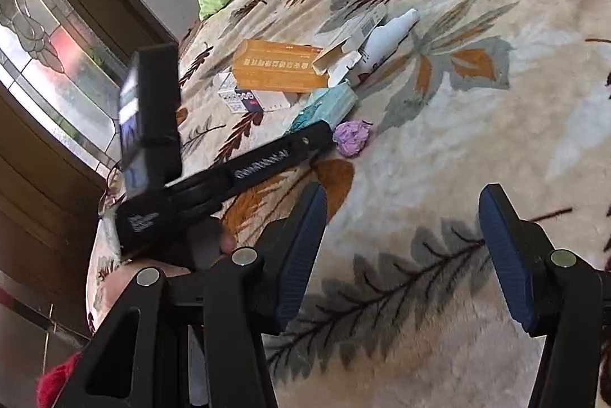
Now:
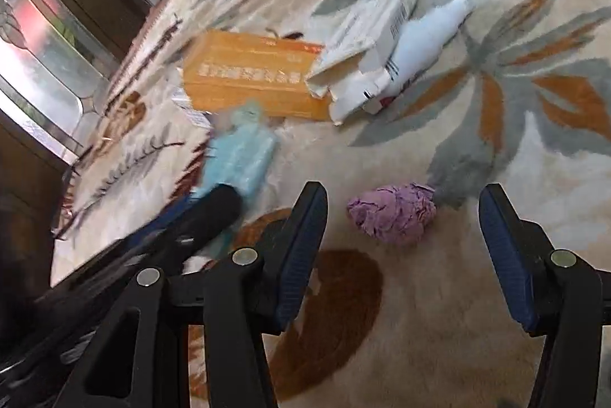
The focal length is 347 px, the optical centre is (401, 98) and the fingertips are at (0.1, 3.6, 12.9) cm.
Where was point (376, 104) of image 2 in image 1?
[356, 78]
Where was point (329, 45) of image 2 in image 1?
[327, 47]
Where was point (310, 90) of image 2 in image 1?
[314, 70]
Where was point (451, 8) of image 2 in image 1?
[403, 18]
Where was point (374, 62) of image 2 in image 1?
[351, 47]
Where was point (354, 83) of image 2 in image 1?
[341, 63]
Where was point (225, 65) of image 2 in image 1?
[260, 59]
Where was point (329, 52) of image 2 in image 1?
[326, 49]
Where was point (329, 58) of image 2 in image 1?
[325, 51]
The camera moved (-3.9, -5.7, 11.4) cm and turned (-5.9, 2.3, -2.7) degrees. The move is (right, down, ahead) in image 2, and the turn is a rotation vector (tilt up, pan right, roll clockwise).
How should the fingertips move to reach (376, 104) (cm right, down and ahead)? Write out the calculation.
Same point in image 1: (356, 78)
Lens distortion: small
With the camera's turn undone = (356, 78) rotated by (5.9, -2.3, 2.7) degrees = (343, 39)
Disparity in y = 39 - 104 = -65 px
Pixels from centre = 39 - 98 = -59 px
Depth = (focal length × move down - pixels from centre × move ahead) / disparity = (347 × (-5.7) - (-59) × 11.4) / (-65) = (-1977.9 - (-672.6)) / (-65) = -1305.3 / (-65) = 20.1 cm
Right of the camera = (x - centre x) × depth / focal length = (376 - 401) × 20.1 / 347 = -1.4 cm
Down from the camera = (y - centre y) × depth / focal length = (104 - 98) × 20.1 / 347 = 0.3 cm
From the fingertips = (right, down, depth) - fingertips = (-1.4, 0.3, 20.1) - (0.1, 3.6, 12.9) = (-1.5, -3.3, 7.2) cm
Would closing now pinch that exact spot? no
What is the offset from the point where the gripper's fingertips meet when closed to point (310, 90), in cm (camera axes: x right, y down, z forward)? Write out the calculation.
Same point in image 1: (314, 70)
Lens distortion: small
With the camera's turn undone = (314, 70) rotated by (5.9, -2.3, 2.7) degrees = (300, 29)
Disparity in y = 29 - 90 = -61 px
Pixels from centre = 29 - 98 = -69 px
Depth = (focal length × move down - pixels from centre × move ahead) / disparity = (347 × (-5.7) - (-69) × 11.4) / (-61) = (-1977.9 - (-786.6)) / (-61) = -1191.3 / (-61) = 19.5 cm
Right of the camera ≈ -5.3 cm
Down from the camera ≈ -0.5 cm
From the fingertips = (right, down, depth) - fingertips = (-5.3, -0.5, 19.5) - (0.1, 3.6, 12.9) = (-5.4, -4.1, 6.6) cm
Would closing now pinch that exact spot? no
